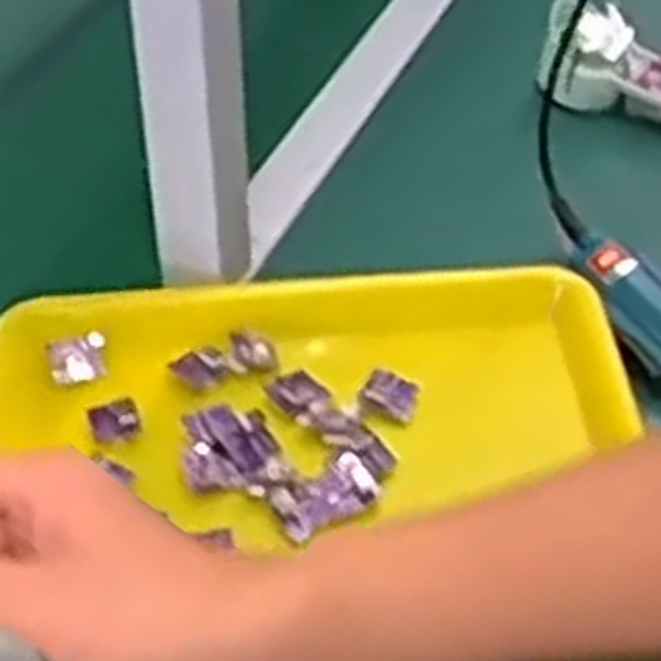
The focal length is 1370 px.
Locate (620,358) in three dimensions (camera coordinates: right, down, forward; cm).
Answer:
(15.6, 1.5, 72.8)

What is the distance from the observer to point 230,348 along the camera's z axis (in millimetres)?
751

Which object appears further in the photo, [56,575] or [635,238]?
[635,238]

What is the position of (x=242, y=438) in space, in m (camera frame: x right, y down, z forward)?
(-0.045, 0.056, 0.700)

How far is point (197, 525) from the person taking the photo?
2.210 feet

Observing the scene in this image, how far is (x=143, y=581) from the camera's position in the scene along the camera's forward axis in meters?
0.444

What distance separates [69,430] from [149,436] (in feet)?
0.141

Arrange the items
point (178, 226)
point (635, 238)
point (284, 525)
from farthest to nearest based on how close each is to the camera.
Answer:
point (635, 238) → point (178, 226) → point (284, 525)

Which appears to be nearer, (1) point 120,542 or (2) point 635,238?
(1) point 120,542

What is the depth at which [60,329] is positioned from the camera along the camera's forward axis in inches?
29.97

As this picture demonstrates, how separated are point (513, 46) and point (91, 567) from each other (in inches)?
28.35

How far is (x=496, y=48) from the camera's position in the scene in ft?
3.529

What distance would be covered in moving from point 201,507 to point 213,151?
0.184 metres

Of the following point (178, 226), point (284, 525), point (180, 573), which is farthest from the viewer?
point (178, 226)

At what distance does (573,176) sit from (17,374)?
0.448m

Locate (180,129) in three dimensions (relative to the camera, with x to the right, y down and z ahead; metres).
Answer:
(-0.077, -0.104, 0.715)

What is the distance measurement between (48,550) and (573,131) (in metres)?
0.604

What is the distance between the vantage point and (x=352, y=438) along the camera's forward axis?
704 millimetres

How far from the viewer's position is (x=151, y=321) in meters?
0.769

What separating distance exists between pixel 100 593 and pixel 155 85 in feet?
1.091

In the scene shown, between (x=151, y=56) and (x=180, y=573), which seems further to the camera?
(x=151, y=56)

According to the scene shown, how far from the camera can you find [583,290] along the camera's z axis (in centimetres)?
75.0

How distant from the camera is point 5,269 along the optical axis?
1249 millimetres
